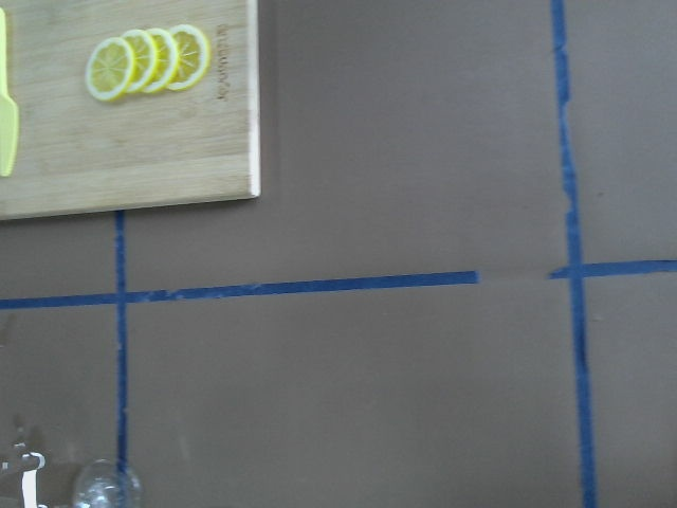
How far away does the surface at (x=600, y=478) sit from the point where this was shot? [cm]
Answer:
around 36.4cm
How far does the camera sit from the surface at (x=21, y=229)? [cm]
Answer:
around 49.3cm
Tell me which of the surface at (x=15, y=423) and the surface at (x=386, y=372) is more distant from the lens.
Answer:
the surface at (x=15, y=423)
How far does the camera sit from the surface at (x=111, y=438)? [cm]
Answer:
around 45.4cm
What's the as-the-crow-flies distance from the surface at (x=15, y=423) to the surface at (x=111, y=438)? [cm]
Answer:
around 11.0cm
What's the distance from my viewpoint to the surface at (x=211, y=467)? [cm]
Answer:
around 43.1cm
